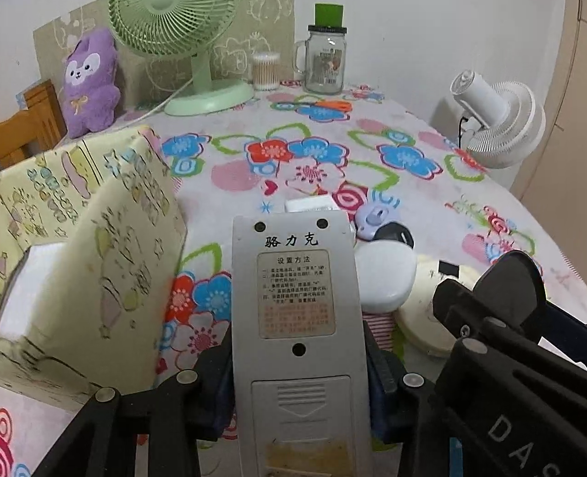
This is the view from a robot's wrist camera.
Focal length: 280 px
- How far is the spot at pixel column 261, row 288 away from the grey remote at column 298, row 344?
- The estimated distance from the grey remote at column 298, row 344 to the spot at pixel column 261, row 288 is 1 inch.
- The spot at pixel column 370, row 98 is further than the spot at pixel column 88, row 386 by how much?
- From the camera, the spot at pixel column 370, row 98 is more distant than the spot at pixel column 88, row 386 by 16 inches.
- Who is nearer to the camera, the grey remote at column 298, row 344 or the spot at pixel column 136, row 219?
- Of the grey remote at column 298, row 344 and the spot at pixel column 136, row 219, the lower depth value goes to the grey remote at column 298, row 344.
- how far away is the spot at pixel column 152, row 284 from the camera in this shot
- Measured from the camera, the spot at pixel column 152, row 284 is 6 inches away.
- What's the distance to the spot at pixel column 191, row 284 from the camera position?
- The spot at pixel column 191, row 284 appears at a camera distance of 7 inches.
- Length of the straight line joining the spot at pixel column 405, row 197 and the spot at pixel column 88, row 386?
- The distance from the spot at pixel column 405, row 197 to the spot at pixel column 88, row 386 is 11 inches.
